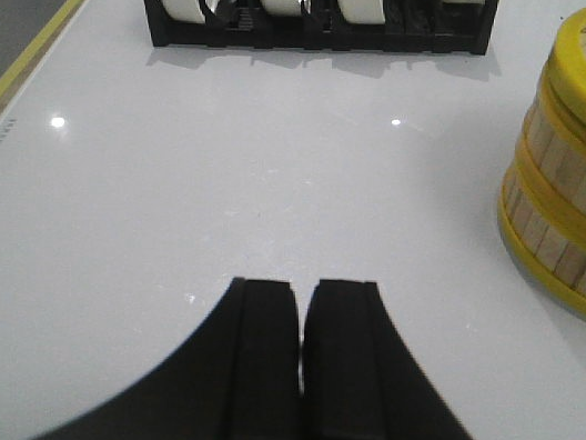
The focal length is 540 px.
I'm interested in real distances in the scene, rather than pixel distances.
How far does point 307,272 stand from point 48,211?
0.758 ft

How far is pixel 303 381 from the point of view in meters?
0.095

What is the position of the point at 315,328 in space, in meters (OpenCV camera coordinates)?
(0.004, 0.019, 0.096)

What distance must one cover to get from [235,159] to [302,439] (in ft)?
1.472

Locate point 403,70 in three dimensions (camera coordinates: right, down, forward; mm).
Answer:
(127, -172, 618)

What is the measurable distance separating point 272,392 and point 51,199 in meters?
0.455

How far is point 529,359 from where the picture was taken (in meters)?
0.369

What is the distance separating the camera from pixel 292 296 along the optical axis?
105 millimetres

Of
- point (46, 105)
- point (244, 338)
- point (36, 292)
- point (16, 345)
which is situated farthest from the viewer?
point (46, 105)

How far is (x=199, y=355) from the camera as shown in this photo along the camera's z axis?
8.5 centimetres

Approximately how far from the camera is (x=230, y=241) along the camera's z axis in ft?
1.462

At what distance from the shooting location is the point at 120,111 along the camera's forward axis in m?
0.571

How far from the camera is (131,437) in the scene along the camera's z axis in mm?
67

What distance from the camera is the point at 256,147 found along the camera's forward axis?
0.528 metres

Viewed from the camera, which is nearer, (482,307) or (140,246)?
(482,307)

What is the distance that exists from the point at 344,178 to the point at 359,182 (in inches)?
0.56

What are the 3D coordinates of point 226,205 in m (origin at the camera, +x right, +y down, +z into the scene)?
(-0.057, -0.013, 0.474)

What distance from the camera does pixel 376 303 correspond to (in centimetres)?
10.4

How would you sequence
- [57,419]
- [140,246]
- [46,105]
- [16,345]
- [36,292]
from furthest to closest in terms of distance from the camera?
[46,105] > [140,246] > [36,292] > [16,345] > [57,419]

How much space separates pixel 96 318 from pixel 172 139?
0.677 feet

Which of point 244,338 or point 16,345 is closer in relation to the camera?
point 244,338

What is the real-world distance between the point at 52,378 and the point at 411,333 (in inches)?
9.53

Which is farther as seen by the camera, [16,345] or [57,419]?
[16,345]
